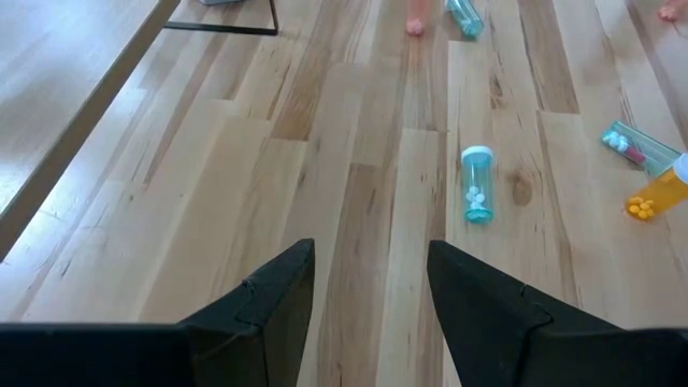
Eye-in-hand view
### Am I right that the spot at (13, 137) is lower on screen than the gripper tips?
no

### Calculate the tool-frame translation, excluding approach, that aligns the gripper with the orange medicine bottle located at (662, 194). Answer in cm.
right: 23.2 centimetres / down: 3.3 centimetres

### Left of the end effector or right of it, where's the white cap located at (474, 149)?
right

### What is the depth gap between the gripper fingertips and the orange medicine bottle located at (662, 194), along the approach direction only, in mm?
153 millimetres

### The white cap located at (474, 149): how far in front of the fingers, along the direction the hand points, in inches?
7.8 inches

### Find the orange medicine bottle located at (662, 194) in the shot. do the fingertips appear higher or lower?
lower

